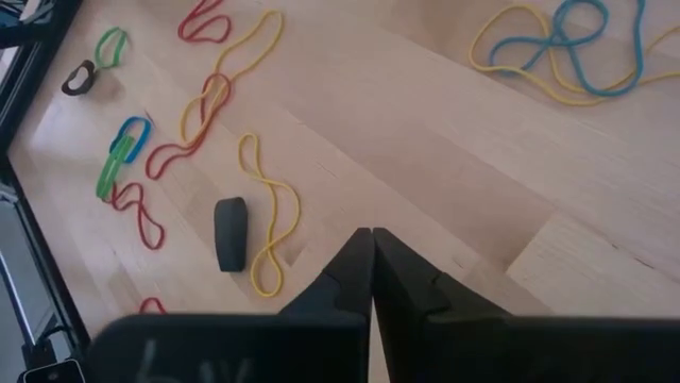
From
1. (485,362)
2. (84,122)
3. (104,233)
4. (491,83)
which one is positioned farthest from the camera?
(84,122)

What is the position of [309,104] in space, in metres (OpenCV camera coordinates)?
(-0.023, -0.069, 0.282)

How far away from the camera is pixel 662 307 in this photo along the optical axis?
0.16 meters

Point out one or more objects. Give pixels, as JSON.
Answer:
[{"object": "yellow band", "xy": [277, 213]}]

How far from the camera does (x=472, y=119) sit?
0.719ft

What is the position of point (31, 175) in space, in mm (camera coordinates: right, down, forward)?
(-448, -21, 502)

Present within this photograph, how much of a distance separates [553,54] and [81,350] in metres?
0.50

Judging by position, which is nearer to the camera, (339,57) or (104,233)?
(339,57)

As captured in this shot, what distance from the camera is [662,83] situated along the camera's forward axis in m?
0.18

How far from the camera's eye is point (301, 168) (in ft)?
0.90

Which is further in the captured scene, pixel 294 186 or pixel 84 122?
pixel 84 122

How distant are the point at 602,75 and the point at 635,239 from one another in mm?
90

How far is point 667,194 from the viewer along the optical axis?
0.17 m

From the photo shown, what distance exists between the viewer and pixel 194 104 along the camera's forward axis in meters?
0.35

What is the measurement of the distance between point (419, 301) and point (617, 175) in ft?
0.57

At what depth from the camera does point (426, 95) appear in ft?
0.77

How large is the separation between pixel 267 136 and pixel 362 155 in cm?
9.3

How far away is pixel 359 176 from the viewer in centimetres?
25.0
